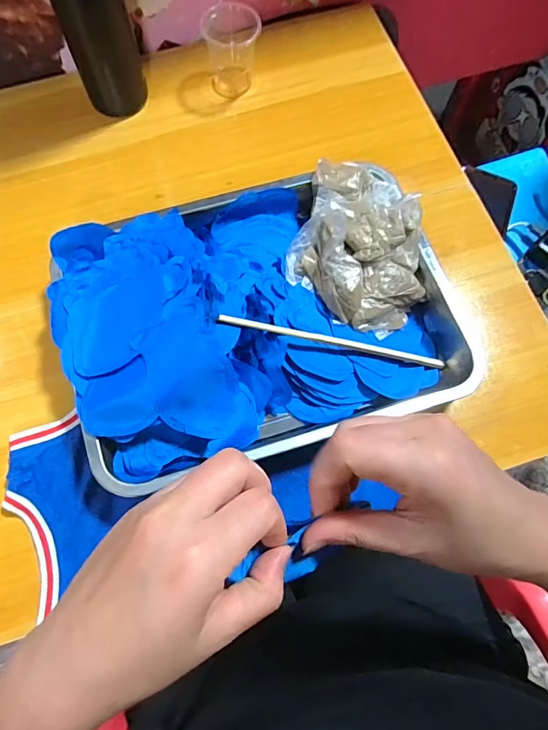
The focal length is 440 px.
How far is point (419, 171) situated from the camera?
1.834ft

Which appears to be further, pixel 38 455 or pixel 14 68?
pixel 14 68

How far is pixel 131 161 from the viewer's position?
53.9 cm

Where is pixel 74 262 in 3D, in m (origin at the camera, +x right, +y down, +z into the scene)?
(-0.195, -0.099, 0.429)

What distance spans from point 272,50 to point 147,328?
0.486 m

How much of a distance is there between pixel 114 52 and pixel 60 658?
0.590 metres

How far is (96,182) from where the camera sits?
52.6 centimetres

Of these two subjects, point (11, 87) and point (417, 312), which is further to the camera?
point (11, 87)

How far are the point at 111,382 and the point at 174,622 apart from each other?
9.65 inches

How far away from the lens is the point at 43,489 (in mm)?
382

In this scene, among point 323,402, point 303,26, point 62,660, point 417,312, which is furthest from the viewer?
point 303,26

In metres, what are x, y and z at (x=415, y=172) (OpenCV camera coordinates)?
(0.169, -0.229, 0.559)

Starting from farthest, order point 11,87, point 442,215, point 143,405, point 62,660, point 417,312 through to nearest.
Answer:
point 11,87 → point 442,215 → point 417,312 → point 143,405 → point 62,660

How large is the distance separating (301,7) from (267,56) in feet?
0.371

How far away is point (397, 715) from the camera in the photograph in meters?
0.226

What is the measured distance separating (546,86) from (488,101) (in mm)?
168

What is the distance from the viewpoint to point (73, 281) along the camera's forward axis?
16.37 inches

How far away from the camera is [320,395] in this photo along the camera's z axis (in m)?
0.414

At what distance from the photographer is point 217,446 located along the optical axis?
37.3 centimetres

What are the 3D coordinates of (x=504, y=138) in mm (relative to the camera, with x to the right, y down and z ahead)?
(587, -575, 1207)

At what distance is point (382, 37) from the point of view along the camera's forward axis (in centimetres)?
64.8

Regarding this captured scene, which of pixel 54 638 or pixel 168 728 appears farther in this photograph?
pixel 168 728

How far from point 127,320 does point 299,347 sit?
15.3 centimetres
